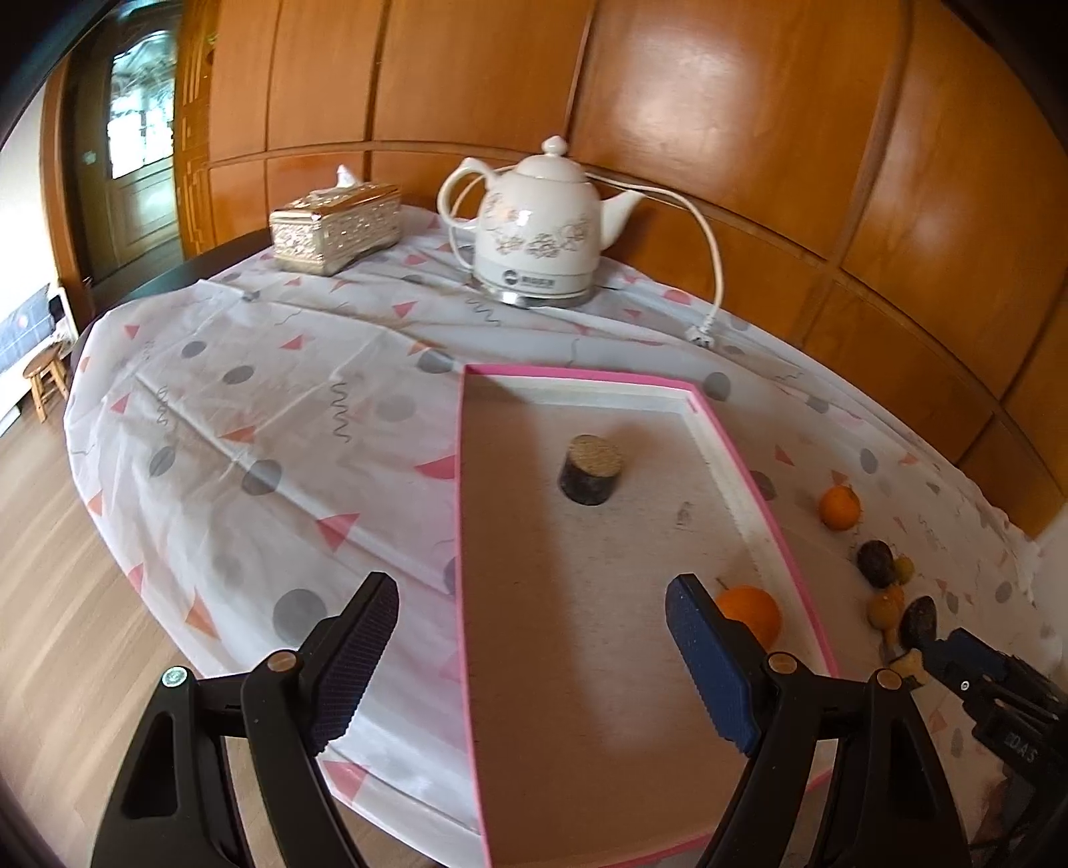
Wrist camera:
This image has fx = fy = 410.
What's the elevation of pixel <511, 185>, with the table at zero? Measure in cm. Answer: approx. 12.7 cm
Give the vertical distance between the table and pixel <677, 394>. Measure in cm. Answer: approx. 1.9 cm
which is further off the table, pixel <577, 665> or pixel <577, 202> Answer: pixel <577, 202>
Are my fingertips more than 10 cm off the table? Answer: nope
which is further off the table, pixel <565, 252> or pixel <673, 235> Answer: pixel <673, 235>
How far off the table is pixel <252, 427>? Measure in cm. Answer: approx. 0.0 cm
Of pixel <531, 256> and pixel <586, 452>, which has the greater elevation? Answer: pixel <531, 256>
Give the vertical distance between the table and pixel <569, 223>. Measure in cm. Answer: approx. 9.8 cm
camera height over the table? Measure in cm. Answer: approx. 19.0 cm
